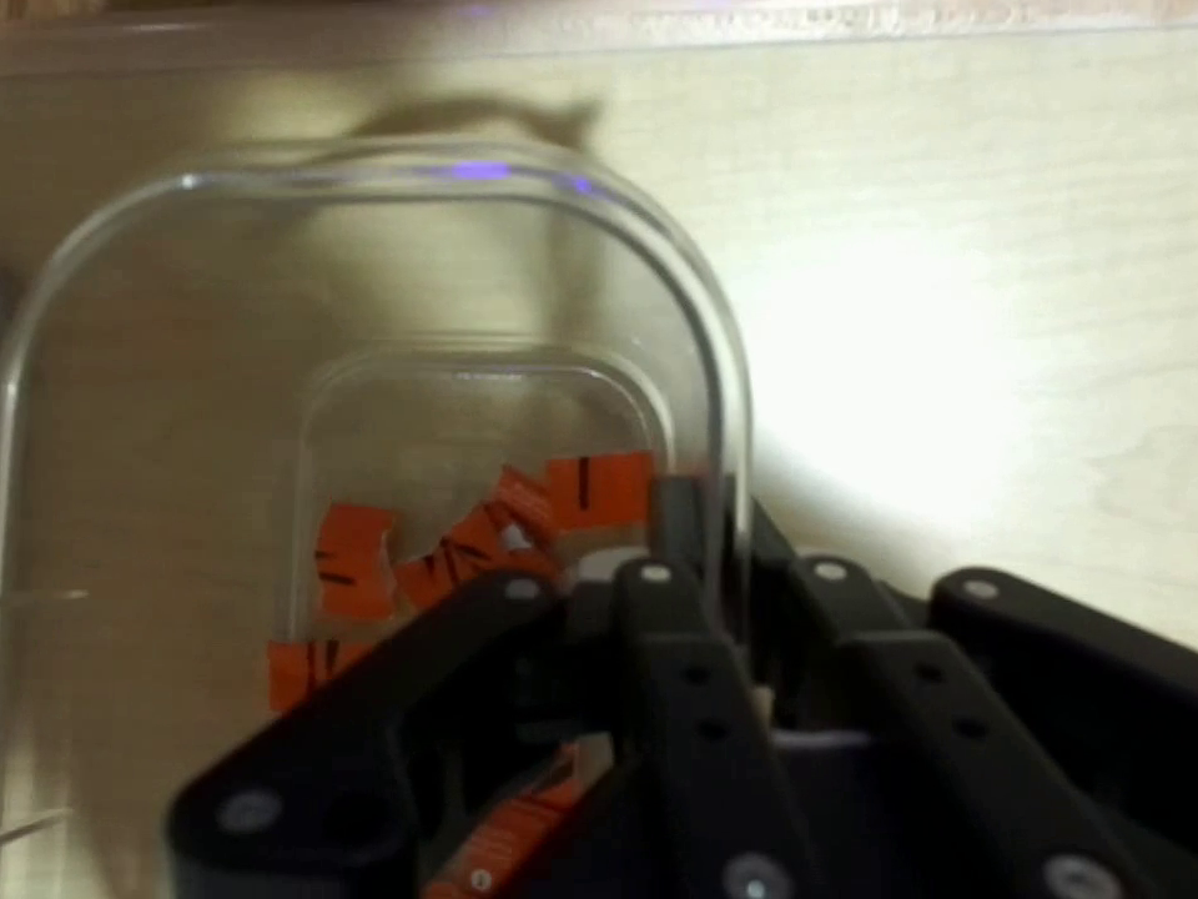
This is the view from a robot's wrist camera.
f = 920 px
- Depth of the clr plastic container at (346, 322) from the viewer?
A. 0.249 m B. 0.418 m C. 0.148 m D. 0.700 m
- A.
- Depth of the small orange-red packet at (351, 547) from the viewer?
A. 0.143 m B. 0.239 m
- B.
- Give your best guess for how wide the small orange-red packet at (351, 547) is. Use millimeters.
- 19 mm
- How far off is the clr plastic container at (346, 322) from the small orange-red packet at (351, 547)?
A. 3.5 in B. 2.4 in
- B.
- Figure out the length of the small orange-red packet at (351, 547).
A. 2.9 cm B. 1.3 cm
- A.
